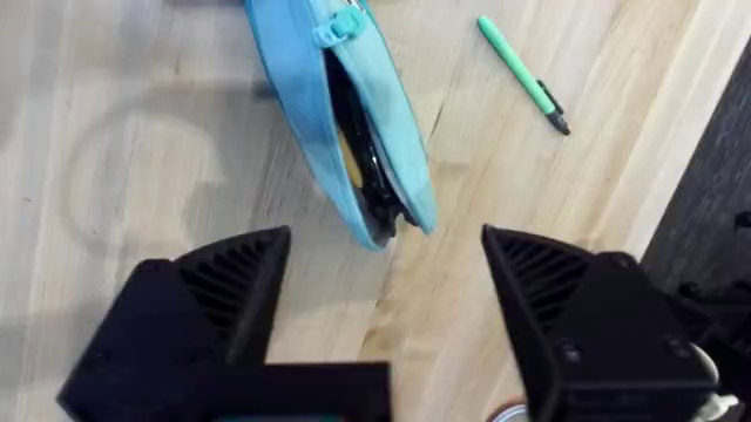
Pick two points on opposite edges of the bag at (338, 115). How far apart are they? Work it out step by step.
Physical span ≈ 7.8 cm
Opposite edges: (295, 133), (403, 90)
Span in the image = √((403 − 295)² + (133 − 90)²) = 116 px
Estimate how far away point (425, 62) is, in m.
0.363
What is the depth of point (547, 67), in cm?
39.8
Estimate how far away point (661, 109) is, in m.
0.452
